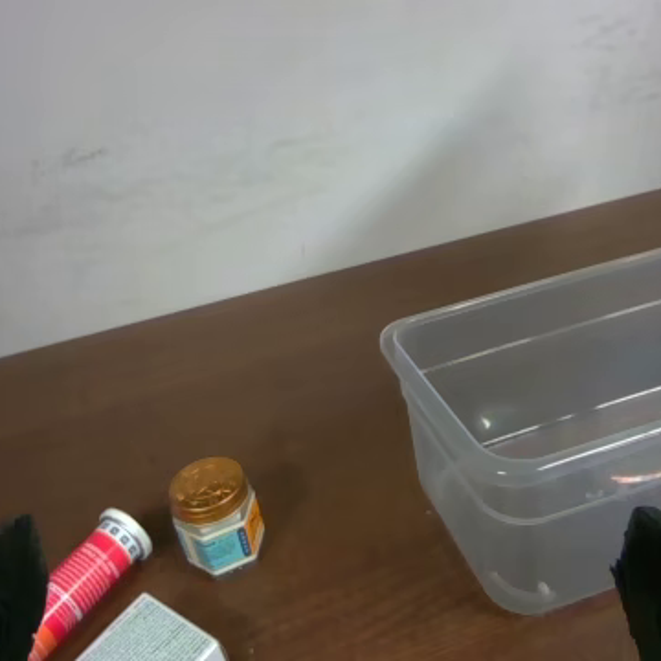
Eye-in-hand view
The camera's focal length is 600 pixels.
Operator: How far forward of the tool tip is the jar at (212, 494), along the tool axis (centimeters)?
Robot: 16 cm forward.
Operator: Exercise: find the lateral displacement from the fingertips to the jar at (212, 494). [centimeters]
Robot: It comes to 6 cm left.
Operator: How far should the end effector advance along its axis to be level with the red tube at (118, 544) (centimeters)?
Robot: About 16 cm.
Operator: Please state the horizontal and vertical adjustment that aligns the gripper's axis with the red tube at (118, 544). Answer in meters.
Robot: Go 0.11 m left and 0.16 m down.
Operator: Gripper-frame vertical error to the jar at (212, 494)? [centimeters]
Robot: It's 13 cm down.
